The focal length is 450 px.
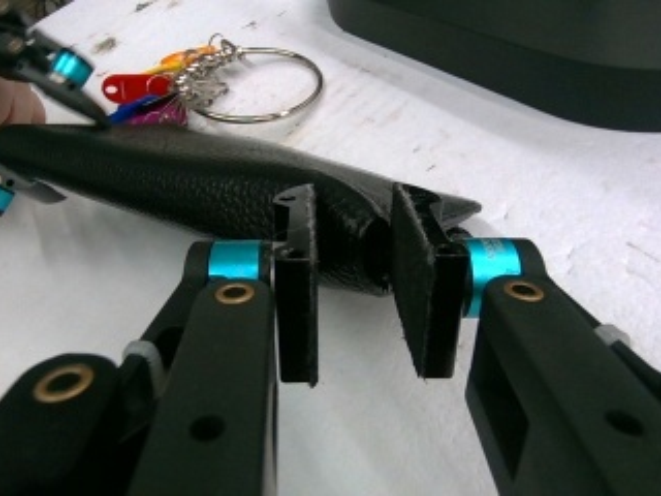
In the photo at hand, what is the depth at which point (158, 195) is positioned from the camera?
0.557 ft

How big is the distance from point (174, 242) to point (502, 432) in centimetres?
18.8

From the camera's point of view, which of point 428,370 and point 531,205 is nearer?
point 428,370

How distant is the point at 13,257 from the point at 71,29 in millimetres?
320

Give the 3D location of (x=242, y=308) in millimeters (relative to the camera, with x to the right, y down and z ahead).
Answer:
(-14, 9, 69)

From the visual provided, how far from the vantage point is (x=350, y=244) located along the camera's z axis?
11.4 cm

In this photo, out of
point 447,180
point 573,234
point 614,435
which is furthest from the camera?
point 447,180

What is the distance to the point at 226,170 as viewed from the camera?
0.156m

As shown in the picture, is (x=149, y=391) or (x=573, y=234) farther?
(x=573, y=234)

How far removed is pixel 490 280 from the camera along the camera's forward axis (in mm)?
80

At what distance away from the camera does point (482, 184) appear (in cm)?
19.4

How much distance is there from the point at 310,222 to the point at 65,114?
333 mm

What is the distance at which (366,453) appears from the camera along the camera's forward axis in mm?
142

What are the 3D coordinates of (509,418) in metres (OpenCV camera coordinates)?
(0.028, 0.027, 0.071)

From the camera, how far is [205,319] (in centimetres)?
6.7

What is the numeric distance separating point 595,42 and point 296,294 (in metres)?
0.220

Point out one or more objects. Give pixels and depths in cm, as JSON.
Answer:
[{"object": "pouch", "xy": [222, 187], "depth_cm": 15.3}]

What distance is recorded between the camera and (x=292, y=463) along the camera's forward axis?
0.146m
